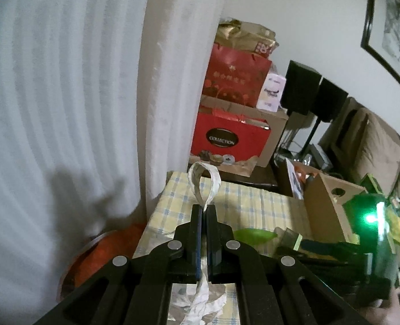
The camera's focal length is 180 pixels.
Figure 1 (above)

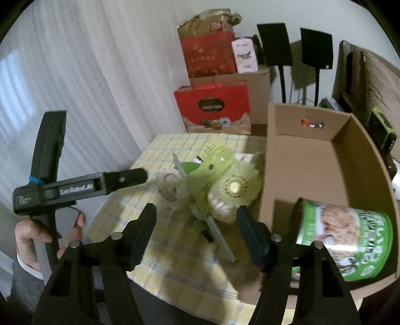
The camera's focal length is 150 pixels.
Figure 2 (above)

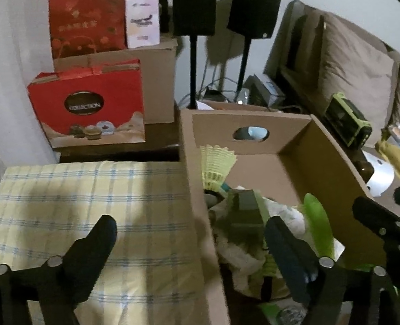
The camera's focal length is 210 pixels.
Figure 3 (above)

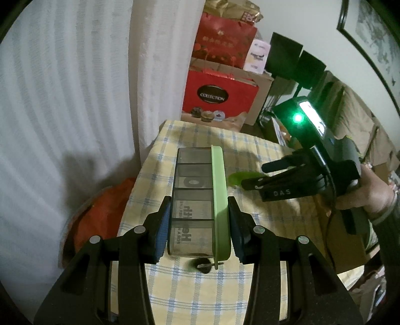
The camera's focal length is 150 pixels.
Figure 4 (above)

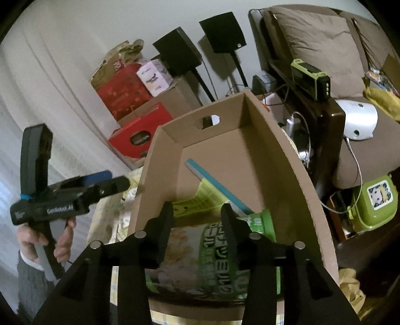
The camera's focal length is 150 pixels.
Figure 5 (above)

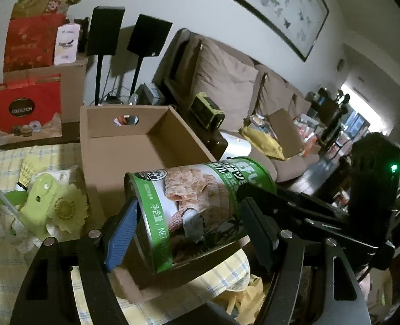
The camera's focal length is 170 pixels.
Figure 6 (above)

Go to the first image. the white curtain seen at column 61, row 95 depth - 168mm
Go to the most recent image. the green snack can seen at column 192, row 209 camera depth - 115mm
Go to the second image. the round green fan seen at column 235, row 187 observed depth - 209mm
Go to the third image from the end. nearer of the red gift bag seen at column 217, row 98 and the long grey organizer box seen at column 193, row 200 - the long grey organizer box
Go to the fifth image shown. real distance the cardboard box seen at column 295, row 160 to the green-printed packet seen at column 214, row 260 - 134mm
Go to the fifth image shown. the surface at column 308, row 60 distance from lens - 436mm
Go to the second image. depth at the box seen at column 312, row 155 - 276mm
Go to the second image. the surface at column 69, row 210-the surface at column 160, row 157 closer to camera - the surface at column 69, row 210
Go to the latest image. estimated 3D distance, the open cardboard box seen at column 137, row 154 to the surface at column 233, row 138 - 553mm
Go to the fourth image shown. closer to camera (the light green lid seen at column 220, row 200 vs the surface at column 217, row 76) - the light green lid seen at column 220, row 200
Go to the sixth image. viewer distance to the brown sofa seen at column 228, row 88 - 973mm
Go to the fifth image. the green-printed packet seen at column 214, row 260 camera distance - 113mm
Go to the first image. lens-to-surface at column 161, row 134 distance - 294mm
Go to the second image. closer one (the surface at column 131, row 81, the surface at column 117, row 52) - the surface at column 117, row 52
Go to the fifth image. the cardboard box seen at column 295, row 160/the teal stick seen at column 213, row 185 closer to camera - the cardboard box
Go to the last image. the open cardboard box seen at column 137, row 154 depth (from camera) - 387mm
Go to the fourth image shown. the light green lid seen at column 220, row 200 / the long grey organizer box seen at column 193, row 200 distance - 20mm
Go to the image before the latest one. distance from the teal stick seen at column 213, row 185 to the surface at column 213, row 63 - 903mm
